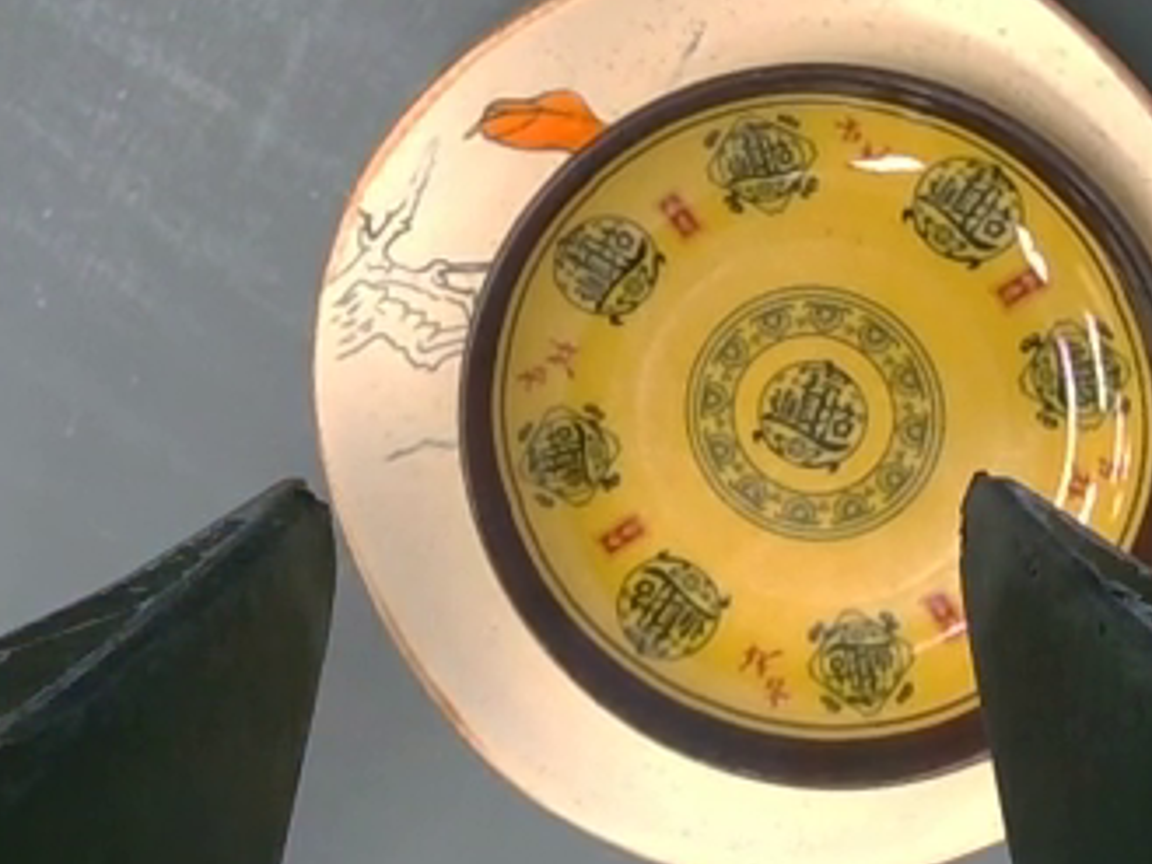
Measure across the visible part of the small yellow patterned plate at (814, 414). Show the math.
True size ≈ 15.1 cm
Opposite edges: (570, 673), (1059, 157)
Apparent size = √((1059 - 570)² + (673 - 157)²) = 711 px
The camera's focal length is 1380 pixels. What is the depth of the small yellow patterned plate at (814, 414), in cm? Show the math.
Distance from the camera = focal length × true size / apparent size = 1380 × 15.1 / 711 = 29.3 cm
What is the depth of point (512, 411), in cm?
30.3
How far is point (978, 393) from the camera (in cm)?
28.6
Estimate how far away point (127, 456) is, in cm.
36.1
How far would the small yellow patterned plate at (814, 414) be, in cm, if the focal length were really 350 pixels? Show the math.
Distance from the camera = focal length × true size / apparent size = 350 × 15.1 / 711 = 7.4 cm
